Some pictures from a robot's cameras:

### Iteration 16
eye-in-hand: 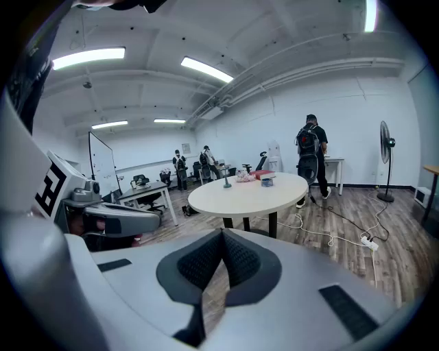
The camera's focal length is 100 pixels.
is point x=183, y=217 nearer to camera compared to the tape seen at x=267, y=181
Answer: no
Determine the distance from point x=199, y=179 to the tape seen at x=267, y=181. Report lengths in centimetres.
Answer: 479 cm
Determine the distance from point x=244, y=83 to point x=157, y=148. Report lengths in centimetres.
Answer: 452 cm

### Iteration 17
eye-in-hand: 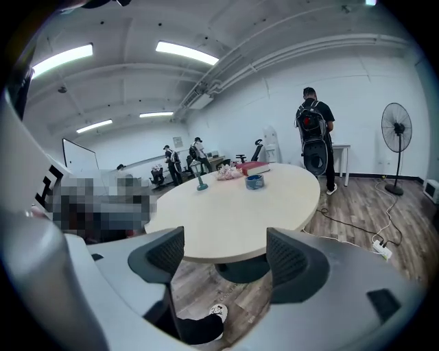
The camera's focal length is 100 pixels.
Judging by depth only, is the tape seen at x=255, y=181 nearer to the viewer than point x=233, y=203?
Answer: no
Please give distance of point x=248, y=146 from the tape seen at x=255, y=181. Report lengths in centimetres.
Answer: 298 cm

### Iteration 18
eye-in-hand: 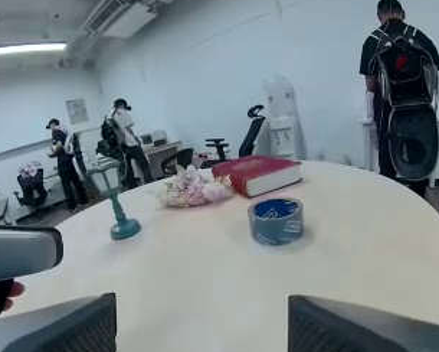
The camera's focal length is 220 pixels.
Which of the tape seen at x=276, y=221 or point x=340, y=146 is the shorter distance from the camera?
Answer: the tape seen at x=276, y=221
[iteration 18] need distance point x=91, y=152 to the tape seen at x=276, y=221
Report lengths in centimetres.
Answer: 531 cm
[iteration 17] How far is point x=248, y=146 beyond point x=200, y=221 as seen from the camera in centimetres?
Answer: 283 cm
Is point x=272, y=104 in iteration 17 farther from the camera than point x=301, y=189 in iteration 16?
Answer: yes
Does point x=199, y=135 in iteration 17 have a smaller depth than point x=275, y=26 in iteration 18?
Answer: no
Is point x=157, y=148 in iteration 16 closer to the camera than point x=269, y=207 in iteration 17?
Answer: no
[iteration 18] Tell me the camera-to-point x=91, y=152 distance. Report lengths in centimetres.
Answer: 459 cm
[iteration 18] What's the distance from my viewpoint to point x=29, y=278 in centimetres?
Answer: 32 cm
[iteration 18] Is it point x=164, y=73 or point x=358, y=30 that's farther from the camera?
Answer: point x=164, y=73
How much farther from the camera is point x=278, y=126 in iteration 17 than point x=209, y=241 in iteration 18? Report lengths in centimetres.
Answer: 194 cm
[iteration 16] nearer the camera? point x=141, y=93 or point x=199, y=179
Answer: point x=141, y=93
